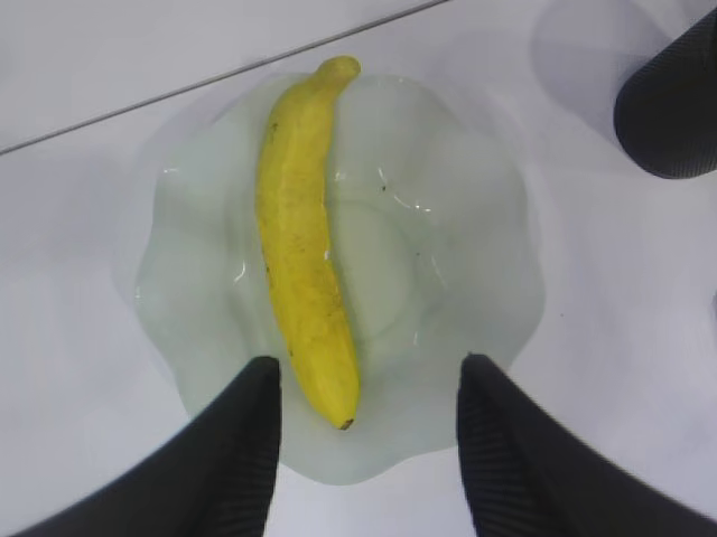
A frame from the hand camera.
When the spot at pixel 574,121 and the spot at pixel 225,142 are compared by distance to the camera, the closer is the spot at pixel 225,142.
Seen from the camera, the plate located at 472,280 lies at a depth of 0.34m.
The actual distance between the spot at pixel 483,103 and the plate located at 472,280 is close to 0.11m.
